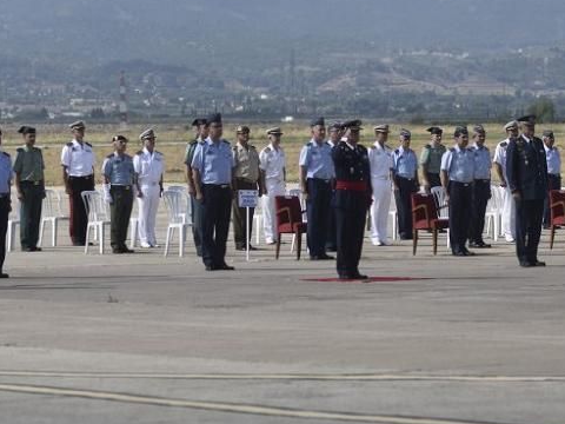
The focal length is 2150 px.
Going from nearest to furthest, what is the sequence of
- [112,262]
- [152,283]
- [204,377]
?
[204,377], [152,283], [112,262]

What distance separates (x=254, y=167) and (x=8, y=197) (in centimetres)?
652

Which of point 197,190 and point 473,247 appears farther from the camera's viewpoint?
point 473,247

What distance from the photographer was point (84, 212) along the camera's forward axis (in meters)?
34.0

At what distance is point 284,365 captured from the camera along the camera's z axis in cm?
1483

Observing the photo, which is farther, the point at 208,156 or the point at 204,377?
the point at 208,156

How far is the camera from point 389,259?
2929 centimetres

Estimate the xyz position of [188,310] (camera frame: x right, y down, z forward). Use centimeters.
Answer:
(-87, 91, 2003)

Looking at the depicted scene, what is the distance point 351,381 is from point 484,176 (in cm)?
1836

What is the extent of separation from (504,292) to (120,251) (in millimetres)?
10608

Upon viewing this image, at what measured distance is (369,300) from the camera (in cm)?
2101

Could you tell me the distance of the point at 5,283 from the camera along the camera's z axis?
80.0ft

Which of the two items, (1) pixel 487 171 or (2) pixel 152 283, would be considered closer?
(2) pixel 152 283

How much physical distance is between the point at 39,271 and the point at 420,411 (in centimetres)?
1528

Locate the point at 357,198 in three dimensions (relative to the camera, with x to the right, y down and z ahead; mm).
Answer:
(854, -155, 24536)

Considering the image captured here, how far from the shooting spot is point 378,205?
33.8 m

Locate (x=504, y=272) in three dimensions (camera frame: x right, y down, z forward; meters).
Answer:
(2.65, 0.72, 25.55)

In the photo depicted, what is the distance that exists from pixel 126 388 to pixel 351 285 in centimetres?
995

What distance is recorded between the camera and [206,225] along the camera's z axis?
2647 centimetres

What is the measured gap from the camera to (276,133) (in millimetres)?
33417

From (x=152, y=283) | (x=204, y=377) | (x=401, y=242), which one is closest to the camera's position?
(x=204, y=377)

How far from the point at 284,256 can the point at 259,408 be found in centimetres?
1821

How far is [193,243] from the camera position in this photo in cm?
3467
